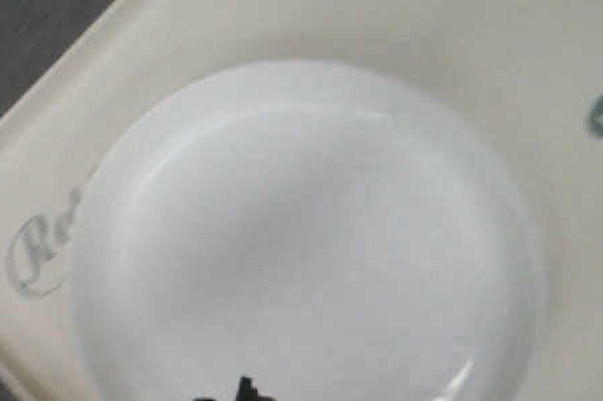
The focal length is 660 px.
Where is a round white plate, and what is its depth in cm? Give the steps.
Pixel: (300, 229)
Opposite edges: (79, 215), (535, 329)
Size in the image = √((535 − 79)² + (329 − 215)²) = 470 px
Actual size ≈ 18.4 cm
Depth = focal length × actual size / size in the image = 660 × 18.4 / 470 = 25.8 cm
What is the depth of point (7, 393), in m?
0.295
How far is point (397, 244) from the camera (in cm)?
26.8
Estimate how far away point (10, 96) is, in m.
0.307
